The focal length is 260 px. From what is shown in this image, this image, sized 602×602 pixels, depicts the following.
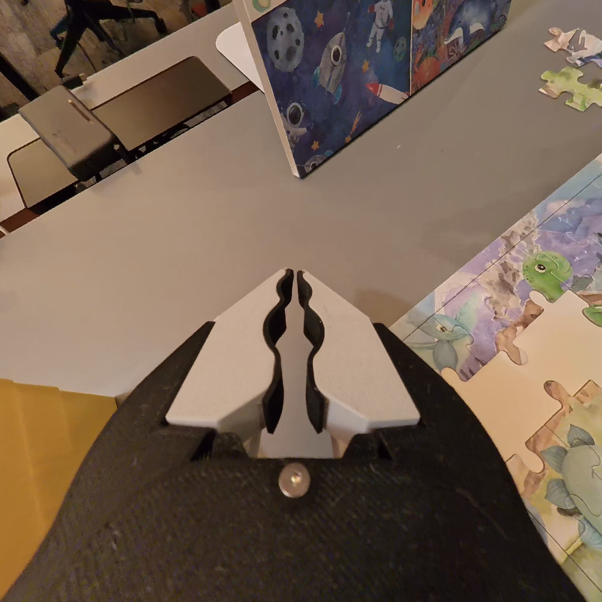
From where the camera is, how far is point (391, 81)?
0.250 metres

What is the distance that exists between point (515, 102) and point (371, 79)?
0.150 metres

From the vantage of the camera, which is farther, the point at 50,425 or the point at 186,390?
the point at 50,425

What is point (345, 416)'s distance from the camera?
67 mm

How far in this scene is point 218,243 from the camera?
0.239 meters

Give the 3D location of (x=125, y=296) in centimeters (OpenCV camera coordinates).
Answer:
(-15.4, -0.3, 23.0)

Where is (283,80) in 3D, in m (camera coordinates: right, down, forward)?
(-0.013, -0.162, 0.194)

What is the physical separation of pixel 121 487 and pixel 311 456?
14.9 centimetres

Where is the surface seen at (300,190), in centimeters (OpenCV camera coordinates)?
(-0.1, -10.5, 25.1)

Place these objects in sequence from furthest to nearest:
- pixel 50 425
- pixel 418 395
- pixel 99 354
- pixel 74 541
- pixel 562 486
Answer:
pixel 99 354 → pixel 562 486 → pixel 50 425 → pixel 418 395 → pixel 74 541

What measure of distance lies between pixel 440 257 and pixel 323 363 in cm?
18.0

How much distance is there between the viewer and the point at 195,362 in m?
0.080

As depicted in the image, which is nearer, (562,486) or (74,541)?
(74,541)

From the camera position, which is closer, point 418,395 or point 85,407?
point 418,395

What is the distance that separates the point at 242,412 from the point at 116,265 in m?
0.241

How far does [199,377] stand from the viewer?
75 mm

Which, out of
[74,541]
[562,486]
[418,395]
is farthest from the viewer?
[562,486]

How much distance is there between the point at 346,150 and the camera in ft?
0.855

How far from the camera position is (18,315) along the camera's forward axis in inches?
9.15

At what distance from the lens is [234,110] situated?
0.293 metres

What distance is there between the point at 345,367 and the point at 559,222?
25.2 centimetres

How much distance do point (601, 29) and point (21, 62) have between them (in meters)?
2.739

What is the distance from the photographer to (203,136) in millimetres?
284
